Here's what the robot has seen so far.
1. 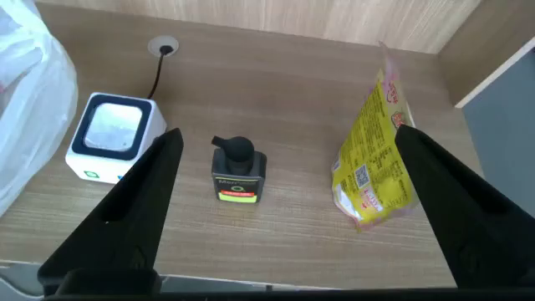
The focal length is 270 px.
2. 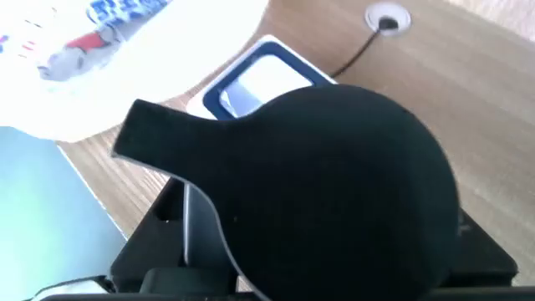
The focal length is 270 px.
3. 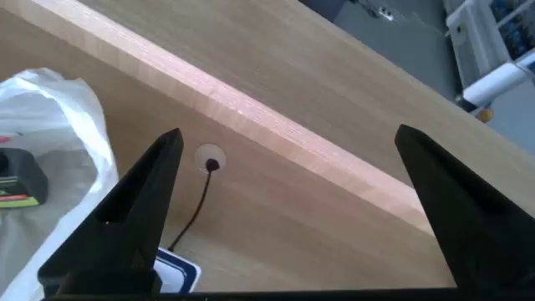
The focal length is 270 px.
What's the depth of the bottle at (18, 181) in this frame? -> 27.6cm
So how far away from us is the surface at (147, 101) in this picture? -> 46.6cm
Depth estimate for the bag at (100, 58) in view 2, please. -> 34.4cm
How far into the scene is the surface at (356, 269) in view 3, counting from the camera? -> 49.4cm
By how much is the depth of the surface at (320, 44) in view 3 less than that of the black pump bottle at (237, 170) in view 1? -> 4.7cm
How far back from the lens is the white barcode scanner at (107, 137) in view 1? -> 35.7cm
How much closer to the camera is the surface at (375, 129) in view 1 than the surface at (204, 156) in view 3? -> 17.1cm
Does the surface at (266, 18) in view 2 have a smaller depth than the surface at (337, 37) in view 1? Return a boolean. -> true
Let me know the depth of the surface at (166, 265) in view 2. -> 6.8cm
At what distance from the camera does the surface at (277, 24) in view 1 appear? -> 54.1cm
